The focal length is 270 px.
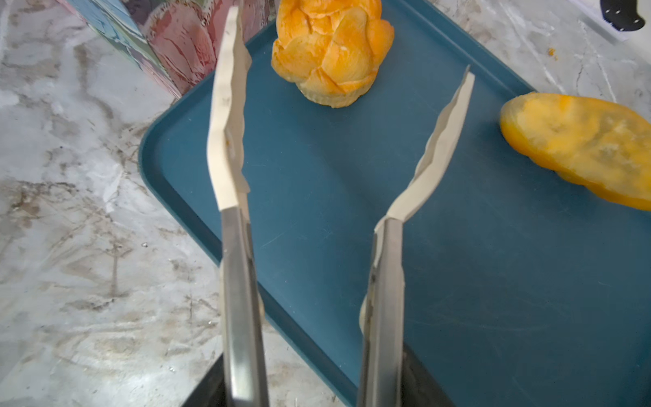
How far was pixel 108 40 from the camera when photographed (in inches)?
8.10

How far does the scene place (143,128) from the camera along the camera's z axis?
0.206 meters

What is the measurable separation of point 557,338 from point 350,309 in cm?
14.9

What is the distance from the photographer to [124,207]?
192 millimetres

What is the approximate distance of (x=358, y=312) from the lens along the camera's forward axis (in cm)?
18.9

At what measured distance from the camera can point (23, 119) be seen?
0.649 feet

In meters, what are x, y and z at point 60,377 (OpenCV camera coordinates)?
(-0.165, 0.101, 0.166)

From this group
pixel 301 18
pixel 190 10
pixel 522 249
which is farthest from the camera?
pixel 522 249

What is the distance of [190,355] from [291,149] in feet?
0.489

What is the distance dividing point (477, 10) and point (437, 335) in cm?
28.1

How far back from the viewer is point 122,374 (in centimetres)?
17.0

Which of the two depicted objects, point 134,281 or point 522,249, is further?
point 522,249

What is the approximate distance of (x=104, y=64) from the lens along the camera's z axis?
214mm

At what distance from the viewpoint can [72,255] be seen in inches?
7.15

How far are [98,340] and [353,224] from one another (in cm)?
18.2

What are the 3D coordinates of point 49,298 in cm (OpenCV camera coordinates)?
(-18.2, 5.8, 17.5)

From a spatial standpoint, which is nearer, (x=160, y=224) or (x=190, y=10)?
(x=190, y=10)

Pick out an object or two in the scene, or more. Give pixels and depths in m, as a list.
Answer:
- long ridged roll (600, 153): 0.195 m
